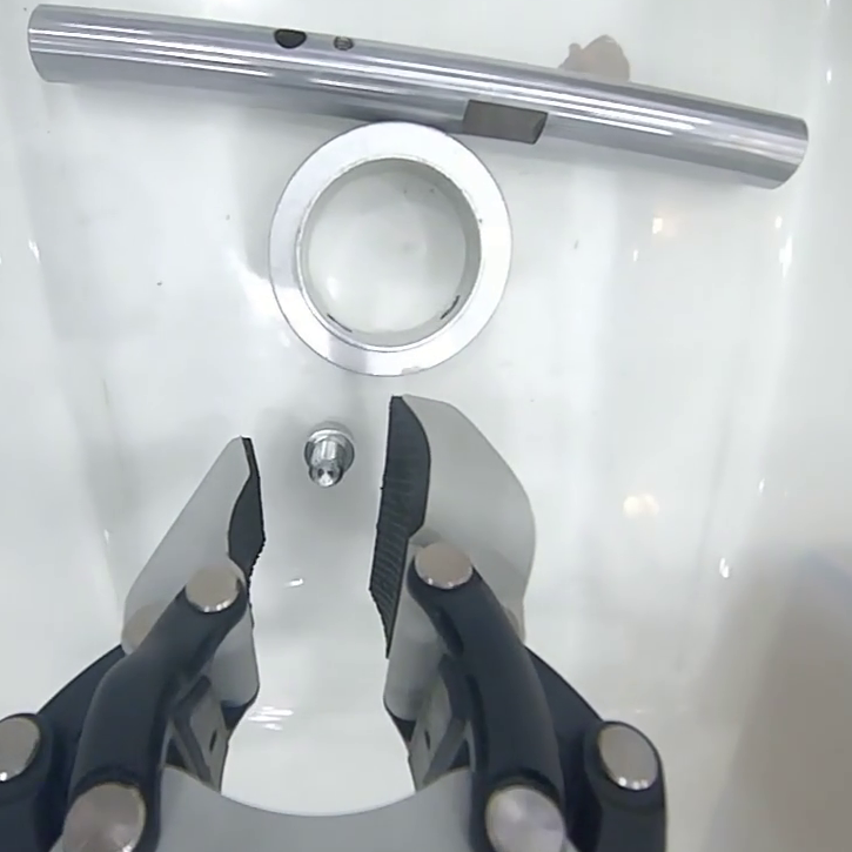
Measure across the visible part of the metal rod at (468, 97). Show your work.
Real span ≈ 16.6 cm
Edges: (28, 34), (805, 146)
Span in the image = √((805 − 28)² + (146 − 34)²) = 785 px
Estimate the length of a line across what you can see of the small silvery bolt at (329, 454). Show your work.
Real span ≈ 1.7 cm
Edges: (329, 423), (329, 487)
Span in the image = 487 − 423 = 64 px
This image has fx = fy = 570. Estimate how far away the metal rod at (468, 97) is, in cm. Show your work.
Depth = focal length × real span ÷ span in the image = 570 × 16.6 ÷ 785 = 12.1 cm
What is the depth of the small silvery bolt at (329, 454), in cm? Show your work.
Depth = focal length × real span ÷ span in the image = 570 × 1.7 ÷ 64 = 15.1 cm
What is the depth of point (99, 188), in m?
0.132
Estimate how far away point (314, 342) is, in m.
0.135
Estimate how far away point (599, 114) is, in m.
0.118
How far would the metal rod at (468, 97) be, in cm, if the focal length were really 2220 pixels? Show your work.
Depth = focal length × real span ÷ span in the image = 2220 × 16.6 ÷ 785 = 46.9 cm
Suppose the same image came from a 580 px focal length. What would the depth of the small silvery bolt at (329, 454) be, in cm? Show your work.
Depth = focal length × real span ÷ span in the image = 580 × 1.7 ÷ 64 = 15.4 cm
